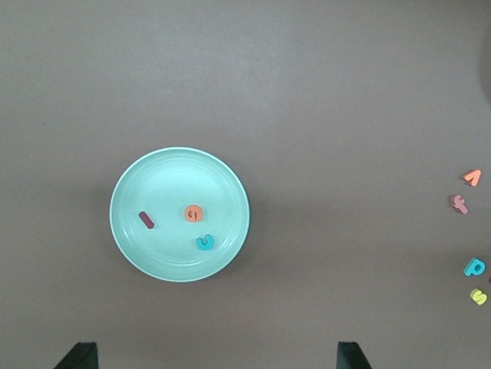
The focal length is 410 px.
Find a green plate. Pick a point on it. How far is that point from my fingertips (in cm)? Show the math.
Where the fingertips would meet: at (219, 351), depth ≈ 16.4 cm
Green plate: at (168, 246), depth ≈ 60.6 cm
Forward = object depth − fingertip depth = 60.6 − 16.4 = 44.2 cm
Right of the fingertips ≈ -10.3 cm
Down from the fingertips ≈ 1.0 cm
Total distance = √(forward² + right² + down²) = √(44.2² + (-10.3)² + 1.0²) = 45.4 cm
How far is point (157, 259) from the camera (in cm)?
60.4
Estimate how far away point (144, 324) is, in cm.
63.3
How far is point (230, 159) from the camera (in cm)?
59.4
